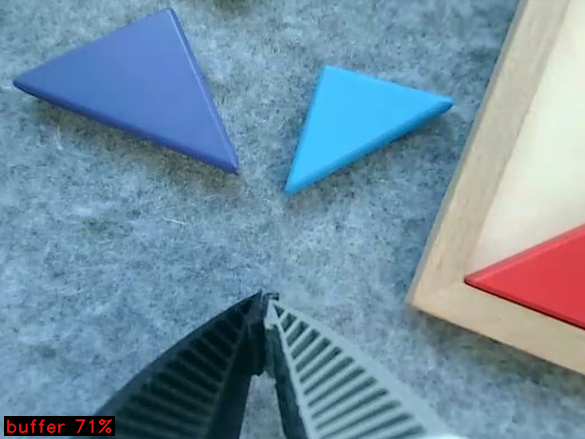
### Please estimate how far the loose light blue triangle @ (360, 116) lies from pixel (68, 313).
About 92 mm apart.

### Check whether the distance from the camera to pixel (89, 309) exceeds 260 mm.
No

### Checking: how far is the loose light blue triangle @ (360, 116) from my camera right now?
Looks like 126 mm.

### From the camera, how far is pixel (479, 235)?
Depth: 124 mm.

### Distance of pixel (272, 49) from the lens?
Around 139 mm.

